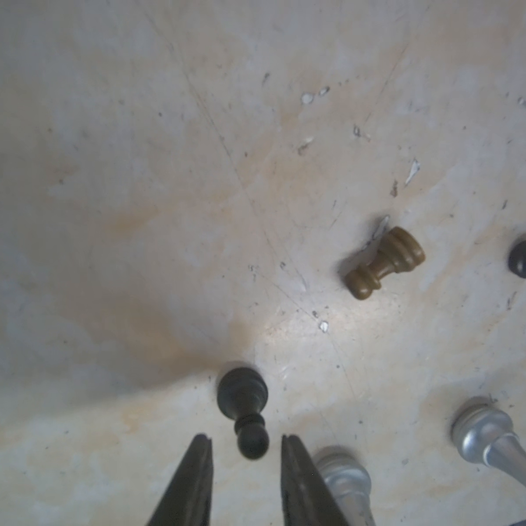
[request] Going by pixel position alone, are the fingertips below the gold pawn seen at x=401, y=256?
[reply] yes
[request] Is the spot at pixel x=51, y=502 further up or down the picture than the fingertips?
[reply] down
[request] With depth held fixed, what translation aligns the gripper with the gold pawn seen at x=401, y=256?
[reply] 0.059 meters to the right / 0.046 meters up
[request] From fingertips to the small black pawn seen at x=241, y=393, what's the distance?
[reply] 0.019 meters
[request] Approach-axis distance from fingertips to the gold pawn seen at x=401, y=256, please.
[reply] 0.034 meters
